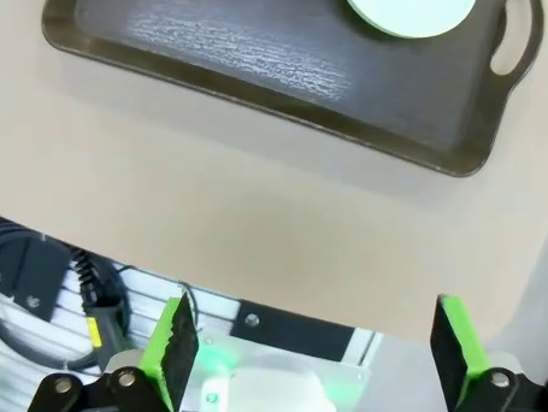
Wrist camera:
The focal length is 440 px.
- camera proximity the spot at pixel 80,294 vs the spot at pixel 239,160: the spot at pixel 239,160
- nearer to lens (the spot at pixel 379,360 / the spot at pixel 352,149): the spot at pixel 352,149
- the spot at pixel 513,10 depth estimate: 341 mm
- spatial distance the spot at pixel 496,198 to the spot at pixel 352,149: 154 mm
